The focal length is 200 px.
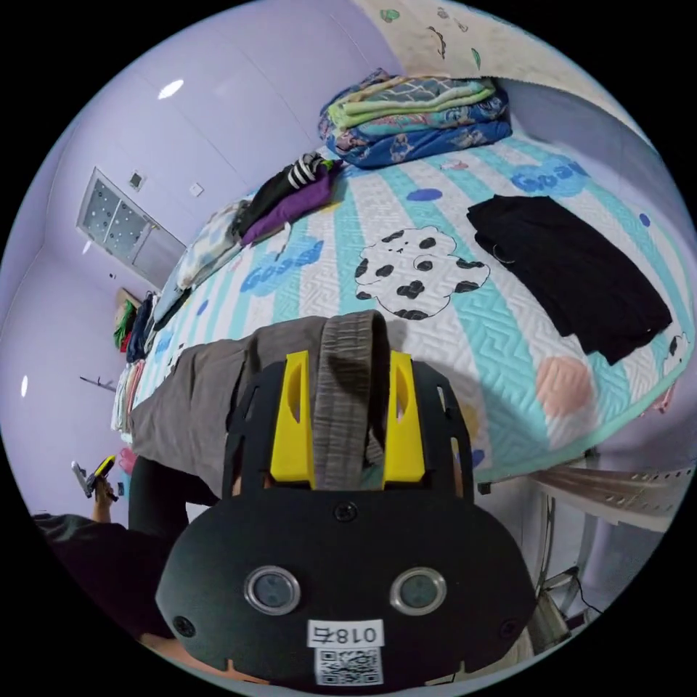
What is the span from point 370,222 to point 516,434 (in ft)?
1.276

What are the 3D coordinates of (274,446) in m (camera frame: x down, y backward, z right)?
(0.032, -0.067, -0.028)

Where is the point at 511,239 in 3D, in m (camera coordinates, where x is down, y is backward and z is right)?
(-0.147, -0.185, 0.201)

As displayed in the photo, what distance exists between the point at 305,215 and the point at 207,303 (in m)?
0.384

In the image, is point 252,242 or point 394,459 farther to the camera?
point 252,242

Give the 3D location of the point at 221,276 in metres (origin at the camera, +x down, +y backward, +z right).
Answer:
(-0.255, -0.552, -0.421)

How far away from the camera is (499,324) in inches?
6.63

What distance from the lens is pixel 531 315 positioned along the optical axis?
0.157m

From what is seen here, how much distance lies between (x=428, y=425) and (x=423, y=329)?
0.148 metres

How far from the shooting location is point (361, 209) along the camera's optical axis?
0.363 m

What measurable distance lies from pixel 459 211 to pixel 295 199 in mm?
388

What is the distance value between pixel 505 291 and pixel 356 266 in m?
0.214

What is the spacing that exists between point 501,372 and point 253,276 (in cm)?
51.2

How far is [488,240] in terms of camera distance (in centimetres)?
20.2

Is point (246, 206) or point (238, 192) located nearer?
point (246, 206)

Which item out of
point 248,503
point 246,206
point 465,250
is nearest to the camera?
point 248,503

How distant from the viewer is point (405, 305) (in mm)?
229

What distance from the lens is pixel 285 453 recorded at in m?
0.065

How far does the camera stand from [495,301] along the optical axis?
180 millimetres

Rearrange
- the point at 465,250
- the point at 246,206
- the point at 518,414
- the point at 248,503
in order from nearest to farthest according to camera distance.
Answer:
1. the point at 248,503
2. the point at 518,414
3. the point at 465,250
4. the point at 246,206

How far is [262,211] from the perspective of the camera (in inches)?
17.67

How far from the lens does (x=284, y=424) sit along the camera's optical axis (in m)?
0.074

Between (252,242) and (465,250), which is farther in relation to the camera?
(252,242)
